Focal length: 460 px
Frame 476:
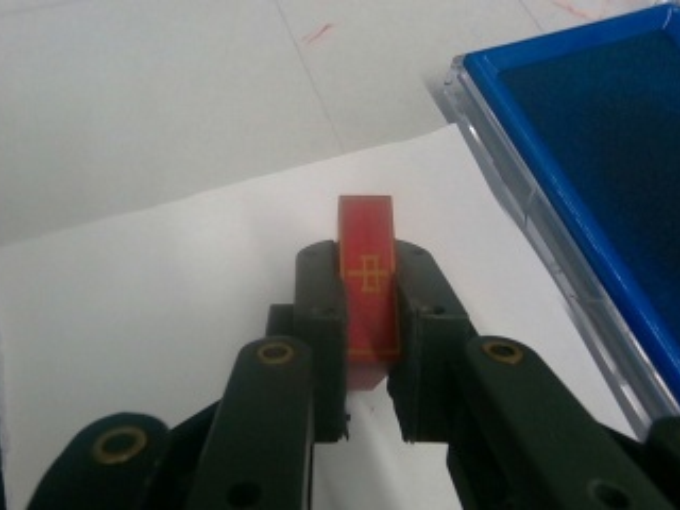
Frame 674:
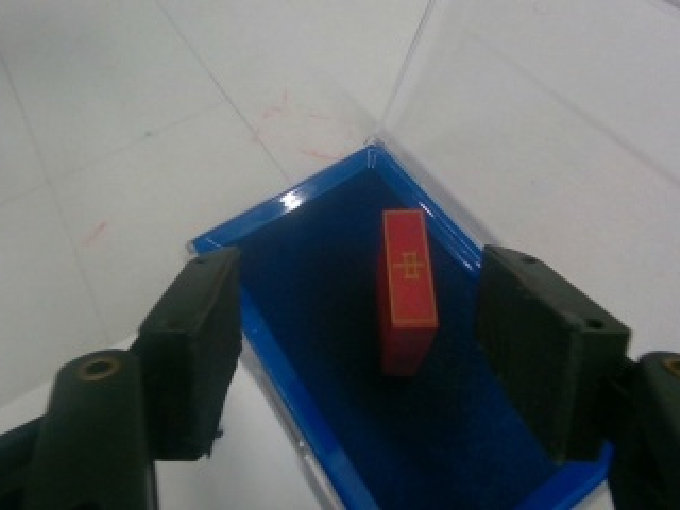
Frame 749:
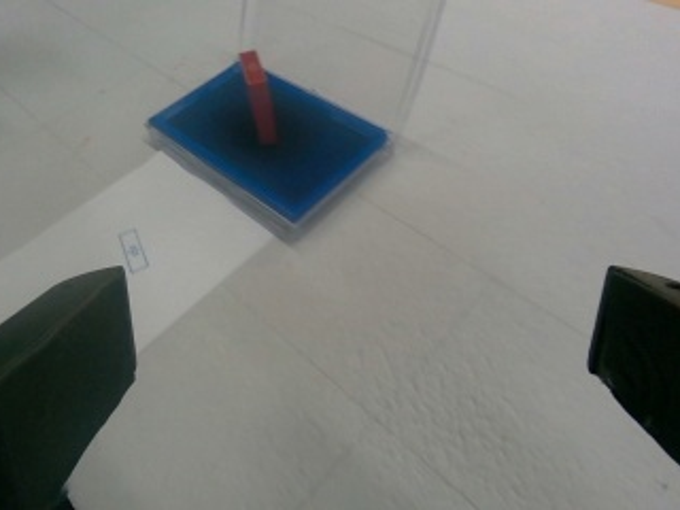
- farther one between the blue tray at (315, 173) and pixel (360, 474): The blue tray at (315, 173).
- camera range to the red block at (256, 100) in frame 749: 24.8 centimetres.
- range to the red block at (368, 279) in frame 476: 9.1 centimetres.
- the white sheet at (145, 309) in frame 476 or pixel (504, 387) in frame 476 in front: Pixel (504, 387) in frame 476.
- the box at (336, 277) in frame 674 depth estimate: 15.8 centimetres.
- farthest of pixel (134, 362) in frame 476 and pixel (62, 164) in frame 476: Pixel (62, 164) in frame 476.
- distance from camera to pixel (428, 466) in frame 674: 12.8 centimetres.
